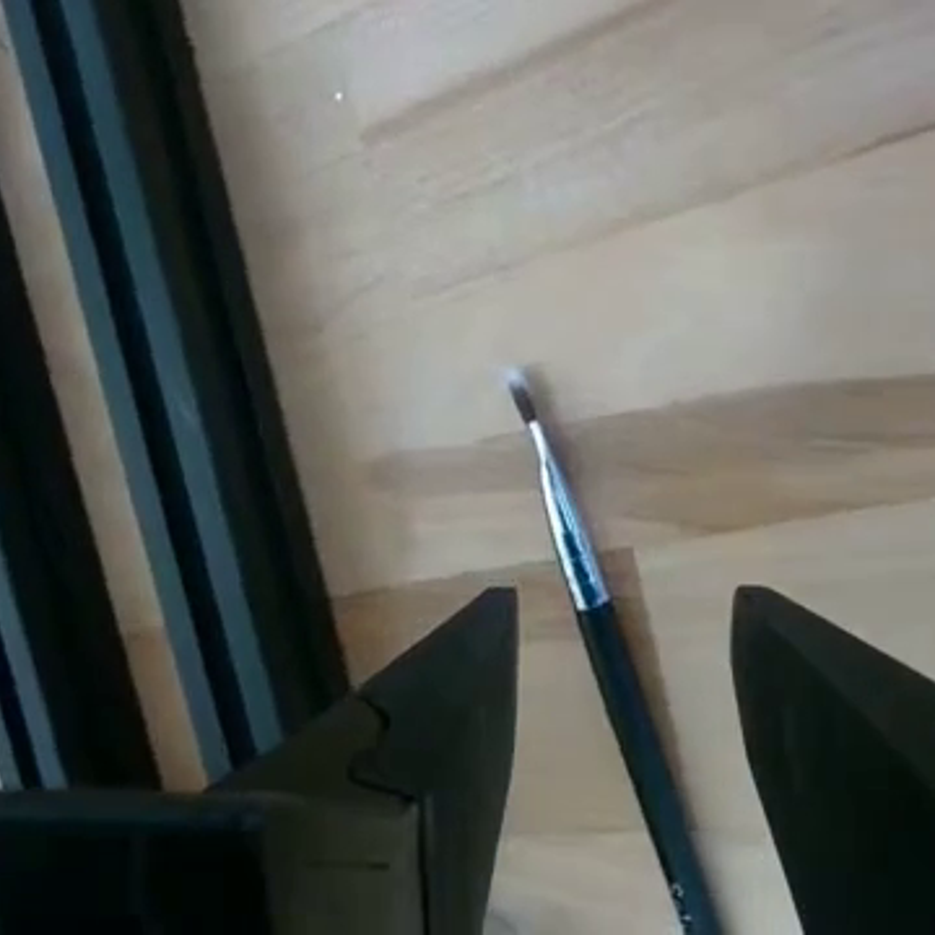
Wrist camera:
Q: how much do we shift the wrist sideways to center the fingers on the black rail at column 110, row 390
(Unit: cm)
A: left by 8.4 cm
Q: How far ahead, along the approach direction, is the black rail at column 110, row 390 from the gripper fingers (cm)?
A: 4.9 cm
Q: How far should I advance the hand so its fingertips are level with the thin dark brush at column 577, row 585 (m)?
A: 0.026 m
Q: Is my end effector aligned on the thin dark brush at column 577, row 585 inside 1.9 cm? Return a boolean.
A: true
